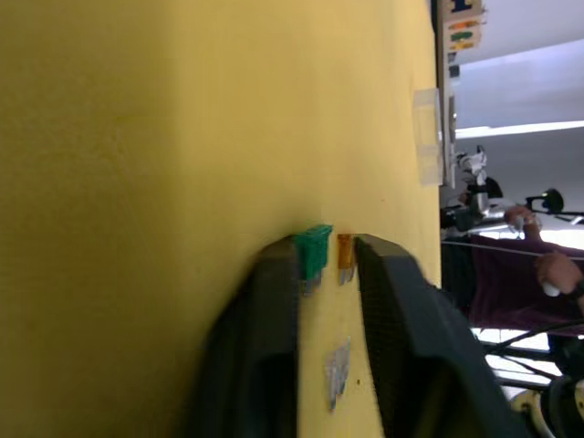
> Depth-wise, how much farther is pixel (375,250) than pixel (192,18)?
approx. 2.2cm
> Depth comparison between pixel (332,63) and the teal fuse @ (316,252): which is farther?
pixel (332,63)
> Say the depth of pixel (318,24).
approx. 11.6cm
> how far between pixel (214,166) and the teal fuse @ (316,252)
approx. 3.8cm
